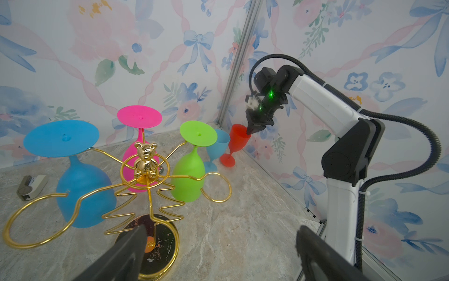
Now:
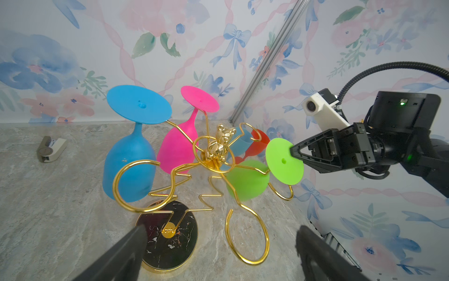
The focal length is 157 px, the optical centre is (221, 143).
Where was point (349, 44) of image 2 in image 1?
[312, 22]
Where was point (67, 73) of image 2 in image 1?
[36, 114]
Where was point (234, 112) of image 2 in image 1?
[219, 113]
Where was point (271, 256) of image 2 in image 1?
[262, 253]
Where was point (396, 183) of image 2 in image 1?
[383, 155]
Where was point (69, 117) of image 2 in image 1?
hidden
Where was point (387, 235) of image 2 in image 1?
[386, 211]
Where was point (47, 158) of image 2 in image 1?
[28, 196]
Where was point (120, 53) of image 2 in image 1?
[82, 84]
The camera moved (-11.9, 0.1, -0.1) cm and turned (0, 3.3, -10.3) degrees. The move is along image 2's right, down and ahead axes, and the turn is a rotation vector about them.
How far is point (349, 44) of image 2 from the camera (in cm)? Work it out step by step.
In image 1: (312, 22)
Lens distortion: small, but non-square pixels can throw off triangulation
Estimated depth ≈ 58.8 cm
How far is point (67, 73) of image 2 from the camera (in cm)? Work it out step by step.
In image 1: (36, 114)
Lens distortion: small
With the camera's turn undone = (36, 114) rotated by (0, -3.3, 10.3) degrees = (22, 76)
Shift in x = 22 − 67 = -45 px
Pixels from centre = 22 − 221 = -199 px
Depth = (focal length × move right − pixels from centre × move ahead) ÷ shift = (157 × (-11.9) − (-199) × (-0.1)) ÷ (-45) = (-1868.3 − 19.9) ÷ (-45) = -1888.2 ÷ (-45) = 42.0 cm
